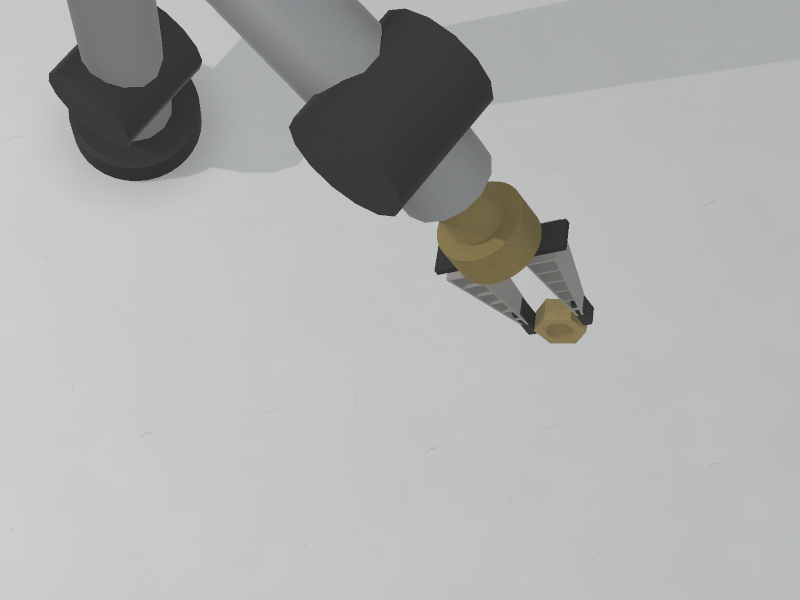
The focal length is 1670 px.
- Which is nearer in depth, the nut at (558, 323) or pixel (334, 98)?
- Pixel (334, 98), by the look of it.
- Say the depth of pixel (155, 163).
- 1.41 meters, roughly.
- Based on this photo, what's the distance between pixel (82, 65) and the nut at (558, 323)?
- Straight line: 0.44 meters.
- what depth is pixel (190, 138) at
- It's 1.42 meters away.
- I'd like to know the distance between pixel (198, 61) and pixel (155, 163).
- My estimate is 0.10 meters.
